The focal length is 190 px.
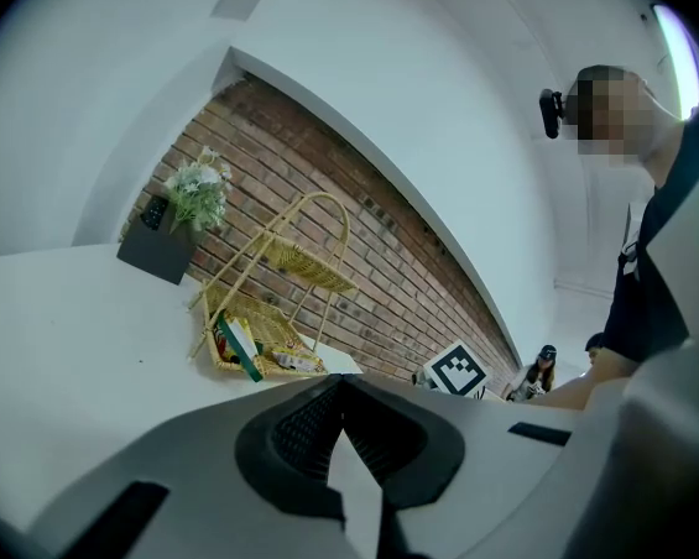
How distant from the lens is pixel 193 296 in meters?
0.354

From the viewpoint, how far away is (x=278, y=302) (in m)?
0.657

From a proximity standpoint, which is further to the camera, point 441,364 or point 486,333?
point 486,333

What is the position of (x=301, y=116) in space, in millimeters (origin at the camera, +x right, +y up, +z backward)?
(-171, 609, -560)

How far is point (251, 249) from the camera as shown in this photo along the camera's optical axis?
0.585m

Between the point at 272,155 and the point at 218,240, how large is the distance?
0.348 meters

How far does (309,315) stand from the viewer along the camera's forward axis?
0.719 metres

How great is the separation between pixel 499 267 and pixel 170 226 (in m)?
1.540

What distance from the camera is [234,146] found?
49.2 cm

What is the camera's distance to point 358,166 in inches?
27.15

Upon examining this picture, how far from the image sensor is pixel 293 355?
1.010 ft

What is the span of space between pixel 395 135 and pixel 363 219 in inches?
13.40

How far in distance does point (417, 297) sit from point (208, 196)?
95.6 cm

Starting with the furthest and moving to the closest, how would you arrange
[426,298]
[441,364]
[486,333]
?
1. [486,333]
2. [426,298]
3. [441,364]

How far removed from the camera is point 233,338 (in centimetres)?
20.9

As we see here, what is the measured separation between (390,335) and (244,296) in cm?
72.9

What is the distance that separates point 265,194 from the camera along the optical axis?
573mm

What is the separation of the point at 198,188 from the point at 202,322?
0.294 m

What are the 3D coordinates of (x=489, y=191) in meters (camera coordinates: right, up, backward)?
(0.777, 0.493, -0.862)

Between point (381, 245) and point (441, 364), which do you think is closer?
point (441, 364)

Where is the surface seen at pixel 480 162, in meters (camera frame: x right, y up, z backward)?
(0.699, 0.622, -0.799)

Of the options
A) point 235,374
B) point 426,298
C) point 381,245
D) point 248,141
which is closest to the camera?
point 235,374

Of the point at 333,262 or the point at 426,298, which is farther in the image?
the point at 426,298
